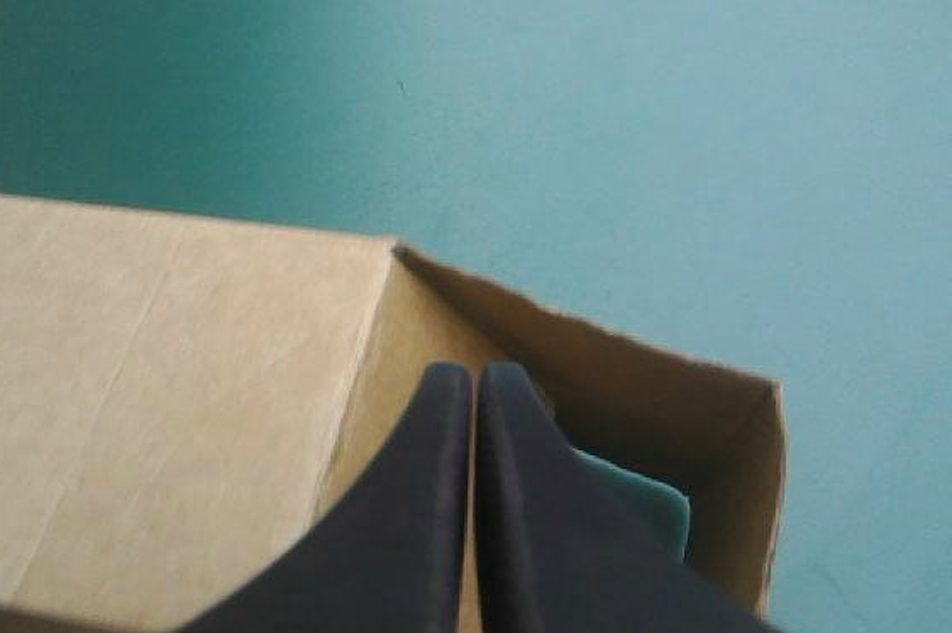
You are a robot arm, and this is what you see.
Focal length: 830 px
If the gripper moves 80 centimetres in the direction it points, is it still short of the teal-green cover near (x=676, y=85), or not?
A: No
B: Yes
A: No
How far should you strafe to line up with the teal-green cover near (x=676, y=85)?
A: left 11.7 centimetres
B: right 11.7 centimetres
B: right 11.7 centimetres
